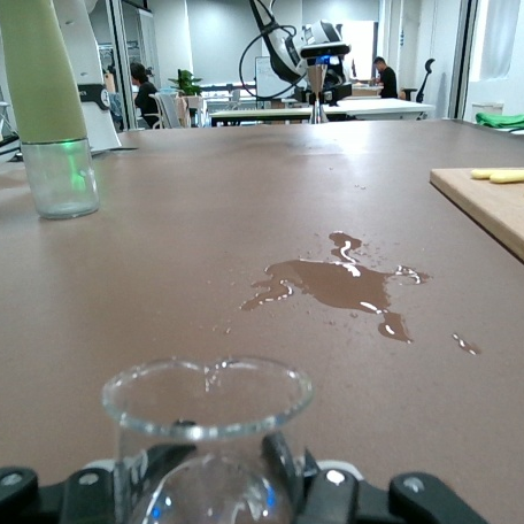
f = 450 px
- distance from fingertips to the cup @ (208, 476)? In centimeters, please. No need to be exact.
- 4 cm.
